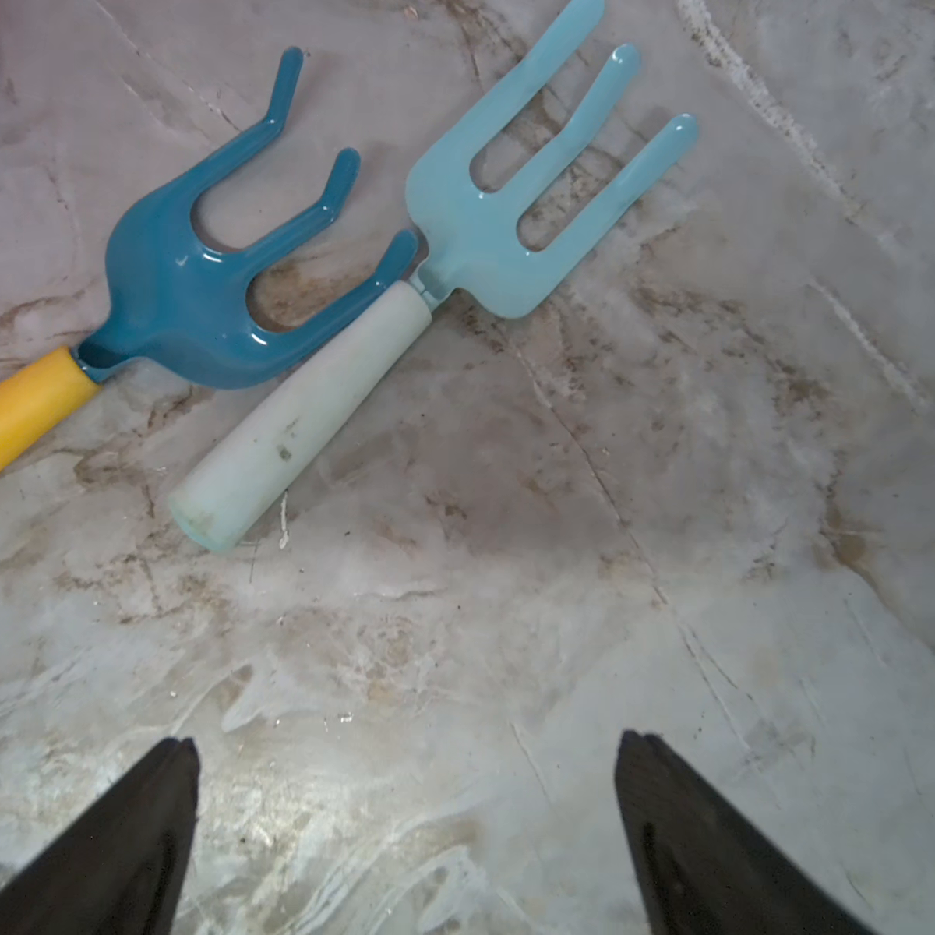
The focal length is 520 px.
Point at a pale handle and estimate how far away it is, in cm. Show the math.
Location: (244, 475)
Edge pixels: (189, 534), (414, 289)
Apparent size = √((414 − 189)² + (534 − 289)²) = 333 px
Physical size ≈ 10.1 cm
Depth = focal length × physical size ÷ apparent size = 520 × 10.1 ÷ 333 = 15.8 cm
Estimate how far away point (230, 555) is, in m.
0.18
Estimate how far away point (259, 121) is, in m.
0.18
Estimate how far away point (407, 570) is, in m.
0.19
